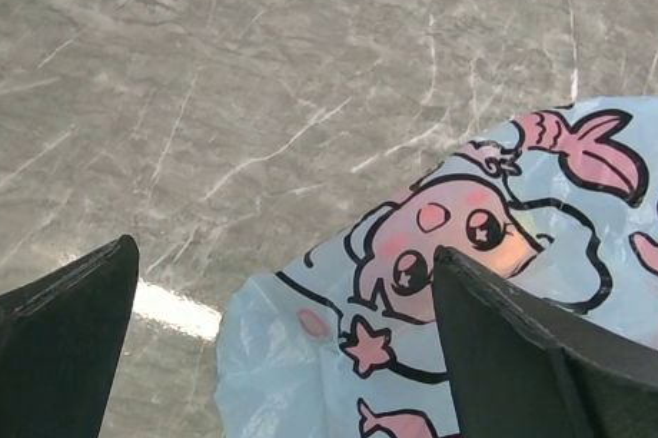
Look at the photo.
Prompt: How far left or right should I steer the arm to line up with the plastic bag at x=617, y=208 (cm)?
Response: For the plastic bag at x=617, y=208: 16.8 cm to the right.

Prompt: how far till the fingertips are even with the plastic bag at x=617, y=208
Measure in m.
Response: The plastic bag at x=617, y=208 is 0.099 m ahead.

